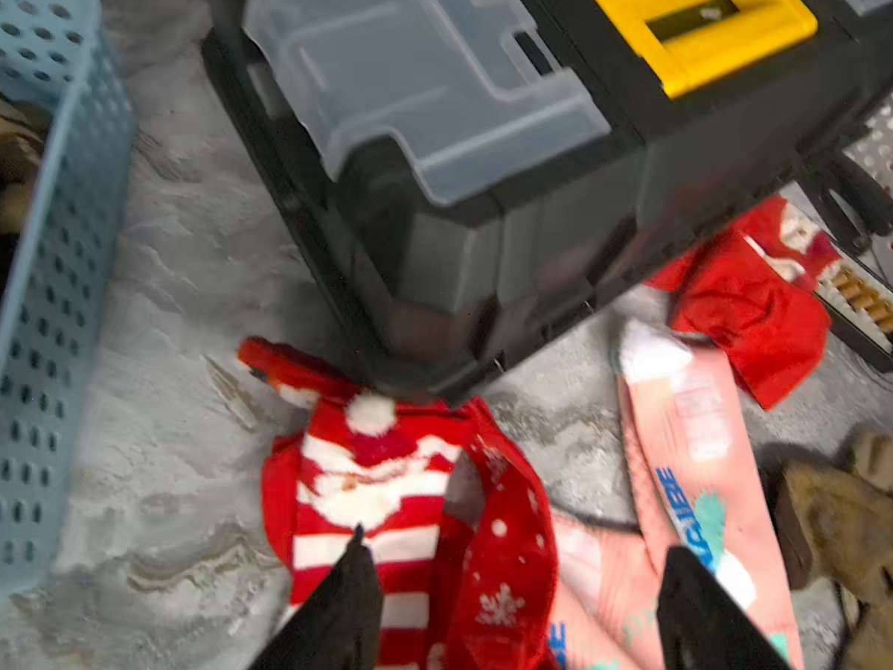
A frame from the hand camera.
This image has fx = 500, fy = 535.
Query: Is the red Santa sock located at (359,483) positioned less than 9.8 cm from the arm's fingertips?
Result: nope
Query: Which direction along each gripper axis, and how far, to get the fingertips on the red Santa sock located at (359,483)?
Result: left: 7.9 cm, down: 9.8 cm and forward: 11.6 cm
